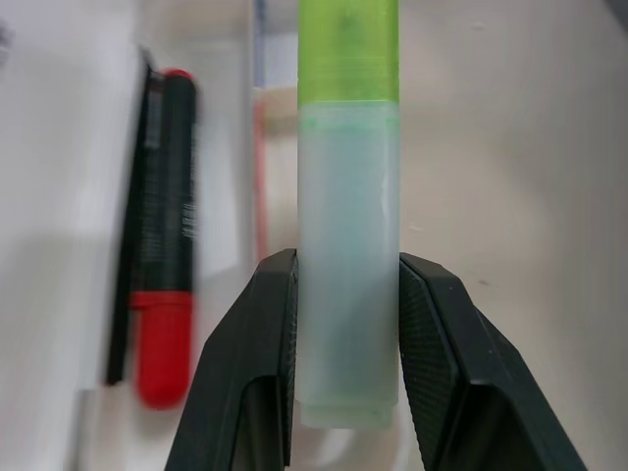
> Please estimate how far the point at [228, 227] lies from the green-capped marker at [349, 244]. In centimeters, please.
around 6.3cm
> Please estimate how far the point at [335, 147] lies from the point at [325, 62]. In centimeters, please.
around 2.0cm
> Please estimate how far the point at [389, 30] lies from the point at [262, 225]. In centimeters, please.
around 7.1cm
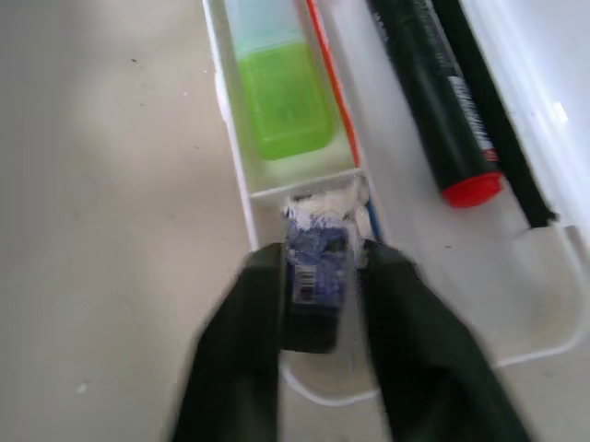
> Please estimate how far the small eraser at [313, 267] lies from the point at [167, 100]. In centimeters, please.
around 9.4cm
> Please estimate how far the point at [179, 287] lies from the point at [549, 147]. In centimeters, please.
around 12.9cm
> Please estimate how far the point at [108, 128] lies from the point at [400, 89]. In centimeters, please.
around 11.2cm
